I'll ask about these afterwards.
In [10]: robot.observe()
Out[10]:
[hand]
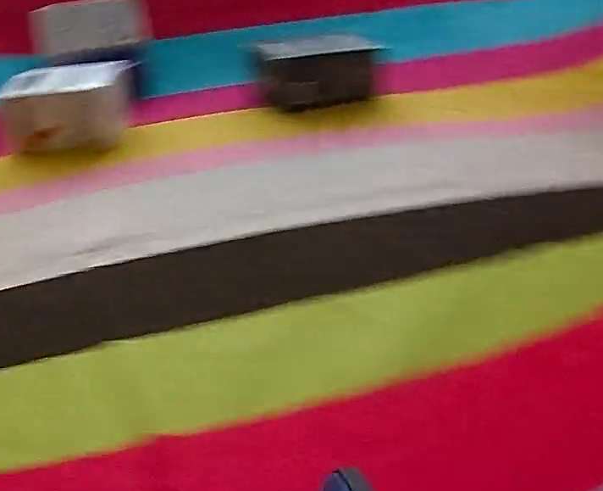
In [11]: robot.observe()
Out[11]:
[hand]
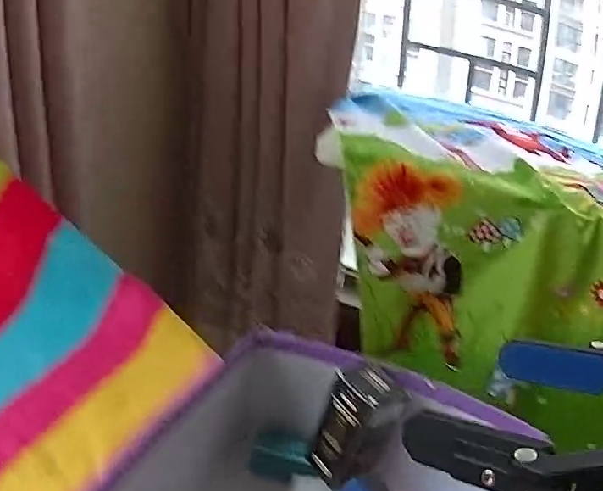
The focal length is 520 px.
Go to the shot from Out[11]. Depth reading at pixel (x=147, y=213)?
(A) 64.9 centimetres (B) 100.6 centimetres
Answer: B
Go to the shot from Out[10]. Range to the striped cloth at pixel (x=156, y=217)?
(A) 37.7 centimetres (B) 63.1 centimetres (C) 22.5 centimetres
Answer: C
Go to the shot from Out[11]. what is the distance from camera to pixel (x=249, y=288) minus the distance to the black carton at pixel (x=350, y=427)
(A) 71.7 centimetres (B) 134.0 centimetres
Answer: A
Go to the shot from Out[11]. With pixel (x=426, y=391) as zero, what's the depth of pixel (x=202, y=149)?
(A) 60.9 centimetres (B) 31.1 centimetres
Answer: A
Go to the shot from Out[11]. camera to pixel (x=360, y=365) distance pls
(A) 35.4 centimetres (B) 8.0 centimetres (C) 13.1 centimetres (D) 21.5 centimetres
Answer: A
